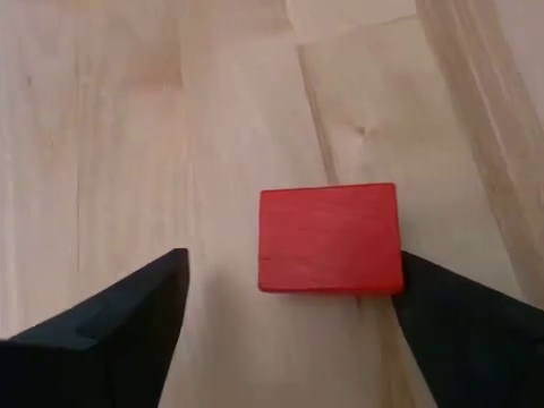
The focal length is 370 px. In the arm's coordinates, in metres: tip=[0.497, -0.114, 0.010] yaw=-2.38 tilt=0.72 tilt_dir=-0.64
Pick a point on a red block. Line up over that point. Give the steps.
Red block: at (328, 239)
Going straight down, the gripper lands at: (289, 271)
Error right in the picture ≈ 0.011 m
Error up in the picture ≈ 0.004 m
Picture right, in the arm's axes = (cos(yaw), sin(yaw)) = (cos(-2.38), sin(-2.38)) = (-0.724, -0.690)
Picture up, in the arm's axes = (-sin(yaw), cos(yaw)) = (0.690, -0.724)
Move = error right × picture right + error up × picture up = 0.011 × (-0.724, -0.690) + 0.004 × (0.690, -0.724) = (-0.005, -0.010) m
New position = tip + move = (0.497, -0.114) + (-0.005, -0.010) = (0.492, -0.124) m
Distance to move = √((-0.005)² + (-0.010)²) = 0.011 m
Lined up to begin with (within 0.02 m)? 0.011 < 0.02, so yes
